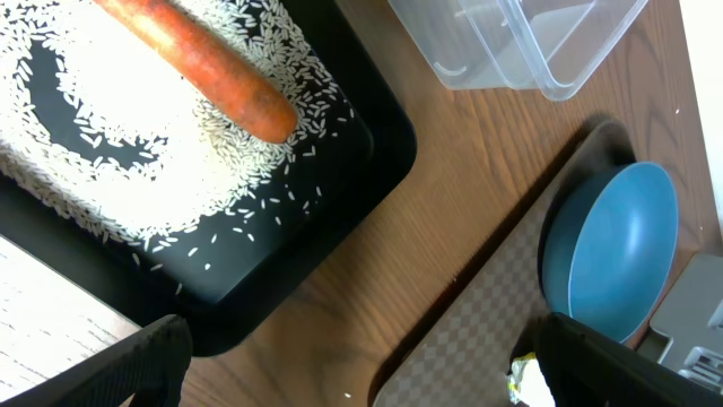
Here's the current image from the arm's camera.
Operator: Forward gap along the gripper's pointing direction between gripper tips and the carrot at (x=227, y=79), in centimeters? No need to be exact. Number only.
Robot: 13
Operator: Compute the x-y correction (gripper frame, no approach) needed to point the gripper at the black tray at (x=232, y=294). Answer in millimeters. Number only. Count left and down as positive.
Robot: 84, 82
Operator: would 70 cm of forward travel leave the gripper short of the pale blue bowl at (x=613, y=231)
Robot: No.
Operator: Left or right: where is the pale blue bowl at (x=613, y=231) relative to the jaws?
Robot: right
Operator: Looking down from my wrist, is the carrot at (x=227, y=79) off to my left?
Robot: Yes.
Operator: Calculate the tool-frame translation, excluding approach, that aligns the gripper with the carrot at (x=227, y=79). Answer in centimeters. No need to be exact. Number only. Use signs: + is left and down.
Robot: 7, -5
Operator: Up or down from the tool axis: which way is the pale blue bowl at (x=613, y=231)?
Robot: down
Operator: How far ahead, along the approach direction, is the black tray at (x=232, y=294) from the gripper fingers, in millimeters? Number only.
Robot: 113
